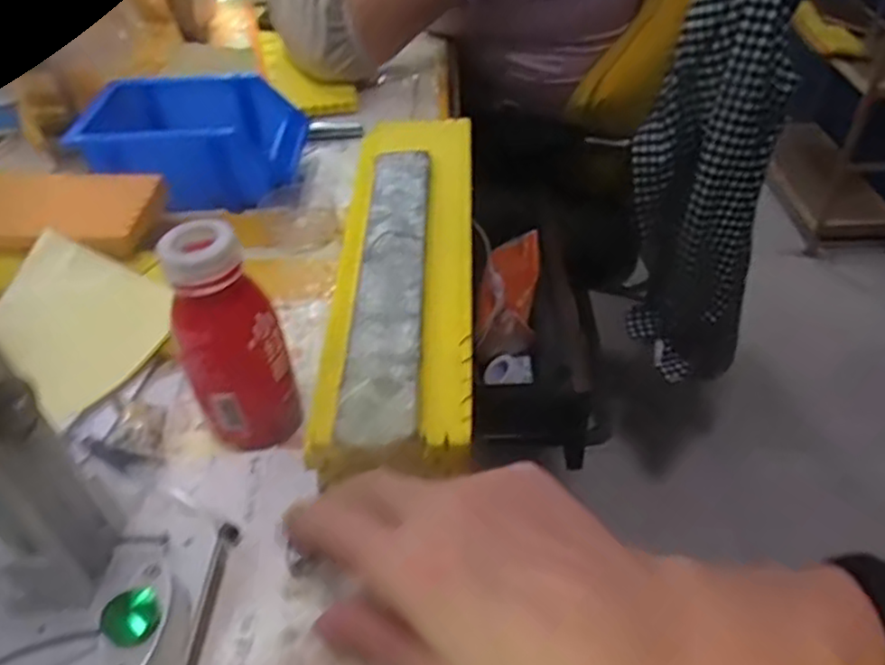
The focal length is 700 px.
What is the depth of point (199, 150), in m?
0.60
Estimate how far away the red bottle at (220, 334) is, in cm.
39.1
